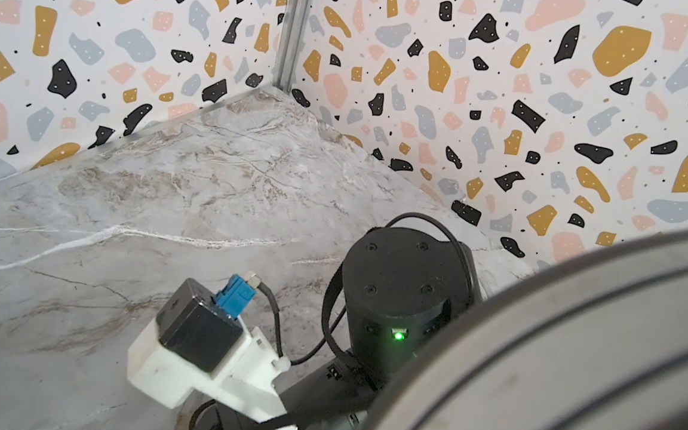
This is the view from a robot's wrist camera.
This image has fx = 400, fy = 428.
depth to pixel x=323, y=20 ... 29.1 in.
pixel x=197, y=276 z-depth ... 17.6 in.
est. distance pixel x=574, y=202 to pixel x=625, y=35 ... 9.2 in.
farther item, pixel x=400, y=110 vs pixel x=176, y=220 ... Pixel x=400, y=110.
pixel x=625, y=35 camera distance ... 21.3 in.
